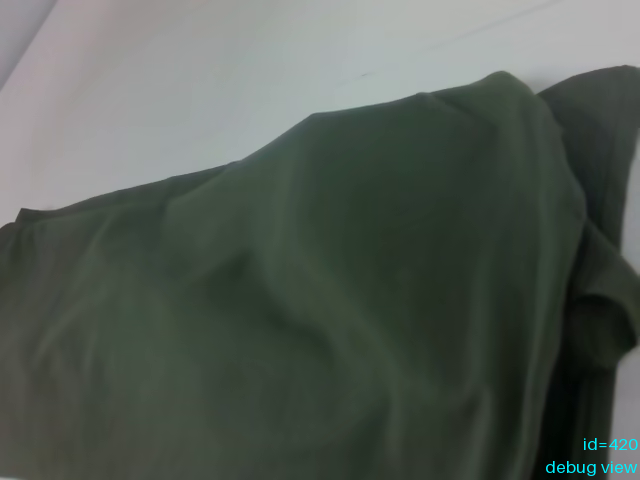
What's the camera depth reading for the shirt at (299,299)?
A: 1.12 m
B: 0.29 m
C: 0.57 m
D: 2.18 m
B
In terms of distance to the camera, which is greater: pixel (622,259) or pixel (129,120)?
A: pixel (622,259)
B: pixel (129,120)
B
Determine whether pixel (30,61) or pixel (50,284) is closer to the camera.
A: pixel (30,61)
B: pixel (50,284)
B
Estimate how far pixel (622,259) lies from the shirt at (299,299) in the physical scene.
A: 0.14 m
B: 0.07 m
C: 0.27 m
A
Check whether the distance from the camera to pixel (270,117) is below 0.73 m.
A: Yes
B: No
A
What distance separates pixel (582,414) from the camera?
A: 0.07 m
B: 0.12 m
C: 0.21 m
C
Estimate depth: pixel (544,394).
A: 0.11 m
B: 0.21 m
B
